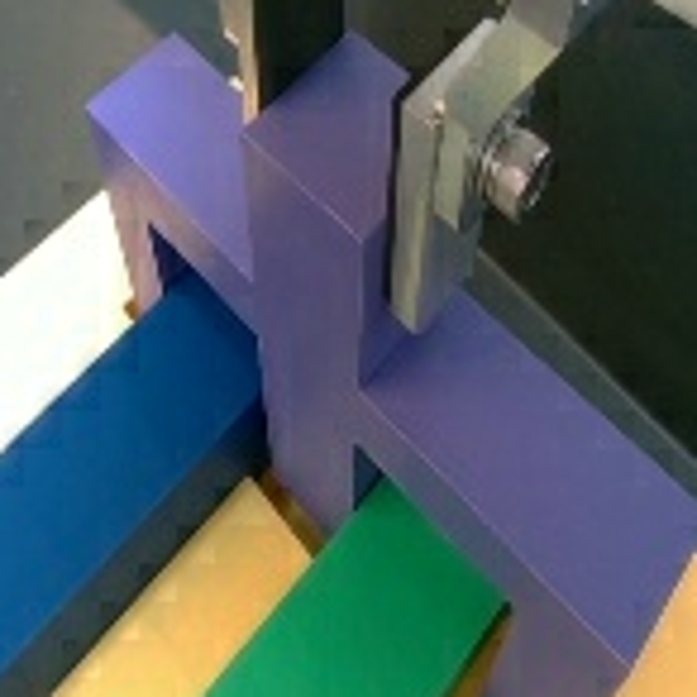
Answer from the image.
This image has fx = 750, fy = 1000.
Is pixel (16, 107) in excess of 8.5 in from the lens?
yes
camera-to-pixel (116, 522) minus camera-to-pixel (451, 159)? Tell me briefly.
It's 2.6 in deeper.
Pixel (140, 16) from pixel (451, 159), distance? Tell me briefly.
About 12.1 in, straight-line.
